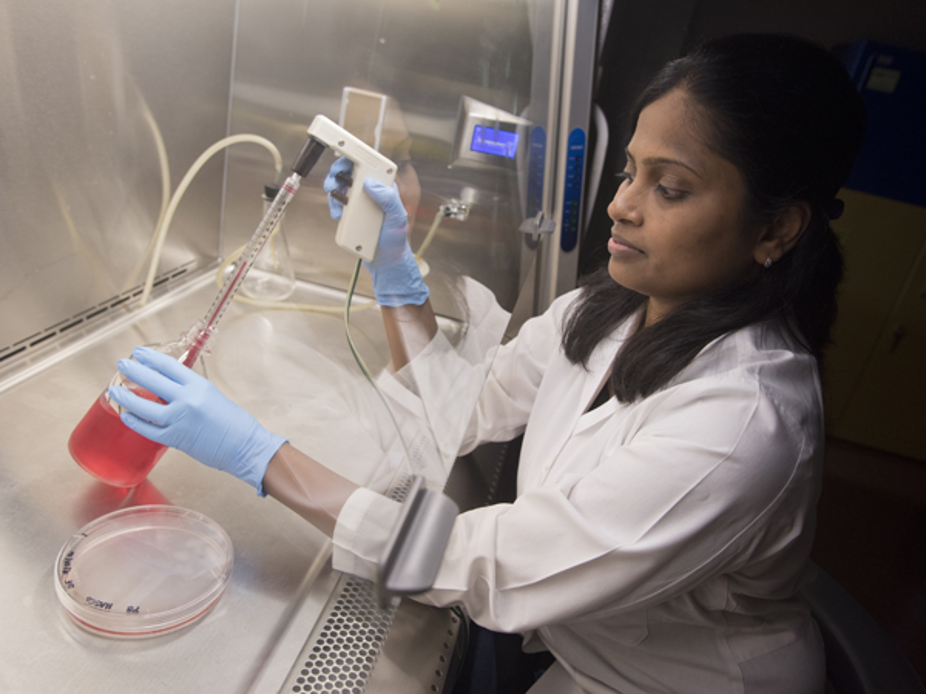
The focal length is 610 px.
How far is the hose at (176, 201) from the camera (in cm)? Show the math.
Opposite edges: (139, 299), (281, 161)
Physical size ≈ 41.2 cm
Size in pixels = √((281 − 139)² + (299 − 161)²) = 198 px
Distance from the camera = focal length × physical size / size in pixels = 610 × 41.2 / 198 = 126.9 cm
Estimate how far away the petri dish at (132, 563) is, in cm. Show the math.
Opposite edges: (53, 571), (230, 571)
Physical size ≈ 20.8 cm
Size in pixels = 230 − 53 = 177 px
Distance from the camera = focal length × physical size / size in pixels = 610 × 20.8 / 177 = 71.7 cm
